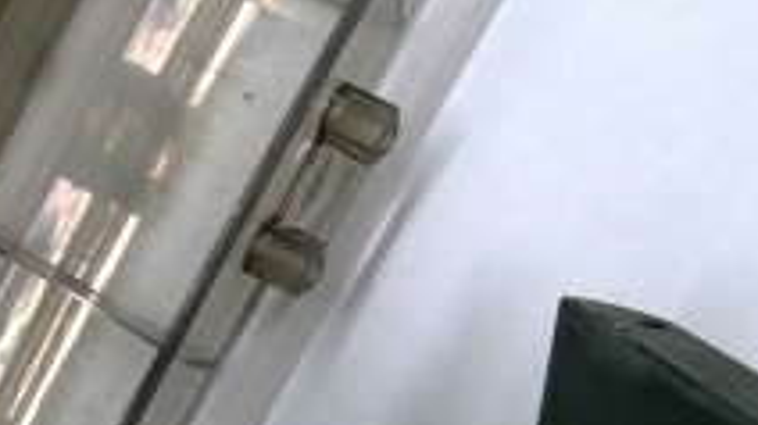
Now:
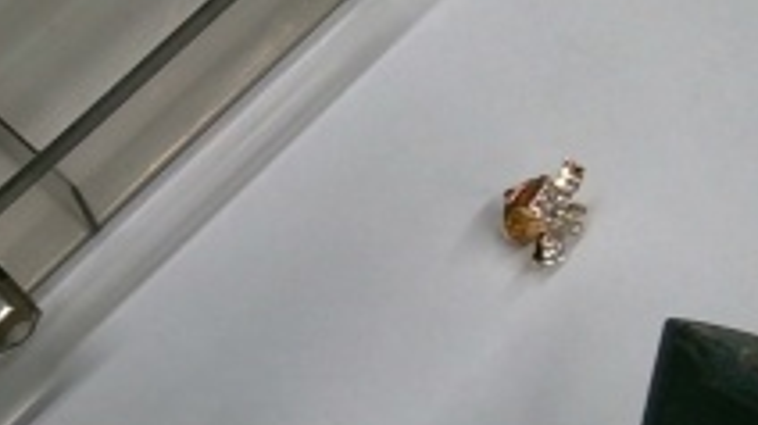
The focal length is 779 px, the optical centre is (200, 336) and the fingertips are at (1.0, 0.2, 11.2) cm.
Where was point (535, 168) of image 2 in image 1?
out of view
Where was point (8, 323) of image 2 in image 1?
[381, 132]
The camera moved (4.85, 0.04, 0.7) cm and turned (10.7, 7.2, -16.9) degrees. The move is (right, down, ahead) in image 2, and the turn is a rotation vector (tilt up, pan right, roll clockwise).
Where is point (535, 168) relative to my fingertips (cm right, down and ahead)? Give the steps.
Same point in image 1: out of view, so can't triangulate
Estimated depth ≈ 13.9 cm
Right of the camera = (x − centre x) × depth / focal length = (535 − 200) × 13.9 / 779 = 6.0 cm
Down from the camera = (y − centre y) × depth / focal length = (168 − 336) × 13.9 / 779 = -3.0 cm
Offset = (right, down, depth) − fingertips = (6.0, -3.0, 13.9) − (1.0, 0.2, 11.2) = (5.0, -3.2, 2.7) cm
If I closed now, would that point be between the fingertips? no
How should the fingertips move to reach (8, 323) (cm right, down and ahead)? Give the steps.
Same point in image 1: (381, 132)
Lens distortion: small
Without the rotation = (381, 132) rotated by (-10.7, -7.2, 16.9) degrees = (306, 327)
Shift in x = 306 − 8 = 298 px
Pixels from centre = 306 − 200 = 106 px
Depth = (focal length × move right − pixels from centre × move ahead) / shift = (779 × 4.85 − 106 × 0.7) / 298 = (3778.15 − 74.2) / 298 = 3703.95 / 298 = 12.4 cm
Right of the camera = (x − centre x) × depth / focal length = (8 − 200) × 12.4 / 779 = -3.1 cm
Down from the camera = (y − centre y) × depth / focal length = (323 − 336) × 12.4 / 779 = -0.2 cm
Offset = (right, down, depth) − fingertips = (-3.1, -0.2, 12.4) − (1.0, 0.2, 11.2) = (-4.1, -0.4, 1.2) cm
If I closed now, would that point be between the fingertips? maybe
